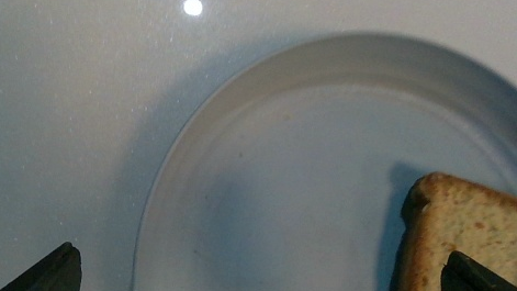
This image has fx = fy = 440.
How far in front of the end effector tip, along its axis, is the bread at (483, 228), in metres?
Approximately 0.058 metres
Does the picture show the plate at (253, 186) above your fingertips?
Yes
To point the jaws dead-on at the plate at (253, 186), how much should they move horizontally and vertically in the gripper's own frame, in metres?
0.005 metres right, then 0.028 metres down
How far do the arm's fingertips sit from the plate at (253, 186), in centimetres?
Approximately 8.2 centimetres
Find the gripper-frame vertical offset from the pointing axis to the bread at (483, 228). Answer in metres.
0.036 metres down
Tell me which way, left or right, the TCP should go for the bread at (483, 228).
Right
